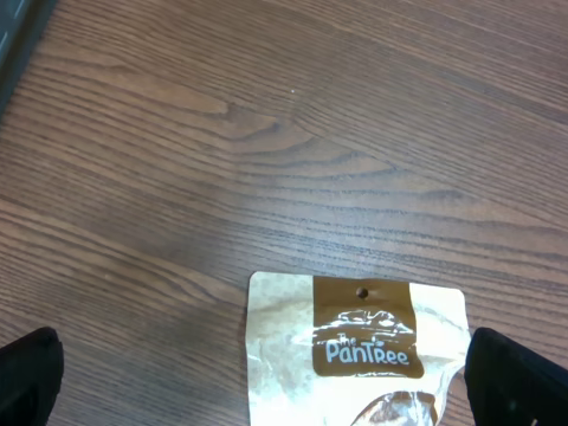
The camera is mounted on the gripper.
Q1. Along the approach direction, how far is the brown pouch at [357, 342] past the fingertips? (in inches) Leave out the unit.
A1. 4

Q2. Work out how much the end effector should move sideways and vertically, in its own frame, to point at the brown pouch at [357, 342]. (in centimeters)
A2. 6 right and 11 down

